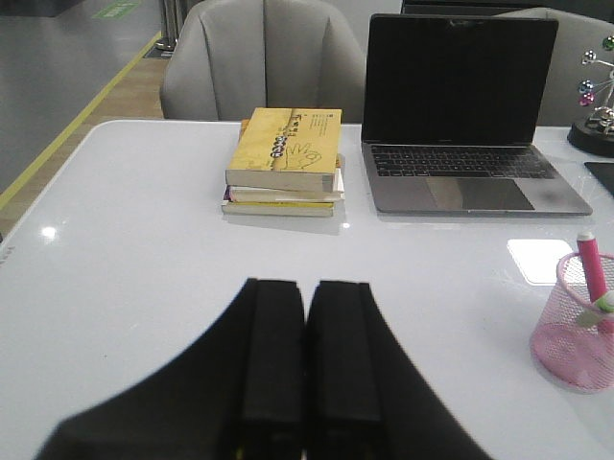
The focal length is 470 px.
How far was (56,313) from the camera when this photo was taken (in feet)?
1.613

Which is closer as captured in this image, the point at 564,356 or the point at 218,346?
the point at 218,346

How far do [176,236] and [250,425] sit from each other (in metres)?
0.555

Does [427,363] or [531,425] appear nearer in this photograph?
[531,425]

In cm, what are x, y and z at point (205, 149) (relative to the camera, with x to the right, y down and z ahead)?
(-17.2, -10.1, 79.5)

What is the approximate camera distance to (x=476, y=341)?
0.477 m

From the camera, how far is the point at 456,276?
55.5 centimetres

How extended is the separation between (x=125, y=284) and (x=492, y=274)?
424mm

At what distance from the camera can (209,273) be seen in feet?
1.797

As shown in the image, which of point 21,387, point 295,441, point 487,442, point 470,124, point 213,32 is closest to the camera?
point 295,441

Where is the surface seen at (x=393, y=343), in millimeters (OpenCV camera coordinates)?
(16, 26, 90)

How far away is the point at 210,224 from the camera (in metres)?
0.625

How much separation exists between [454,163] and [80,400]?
60.7 centimetres

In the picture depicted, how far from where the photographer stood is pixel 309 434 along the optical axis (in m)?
0.072

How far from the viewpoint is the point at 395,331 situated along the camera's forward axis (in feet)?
1.592

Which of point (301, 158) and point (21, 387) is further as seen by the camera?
point (301, 158)

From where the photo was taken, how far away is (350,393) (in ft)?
0.247

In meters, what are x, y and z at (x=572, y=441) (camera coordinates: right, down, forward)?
(0.220, 0.194, 0.394)

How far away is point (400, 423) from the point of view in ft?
0.229

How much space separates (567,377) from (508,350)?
0.176 ft

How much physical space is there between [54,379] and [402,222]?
0.436 m

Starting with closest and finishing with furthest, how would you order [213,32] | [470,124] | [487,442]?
[487,442] → [470,124] → [213,32]
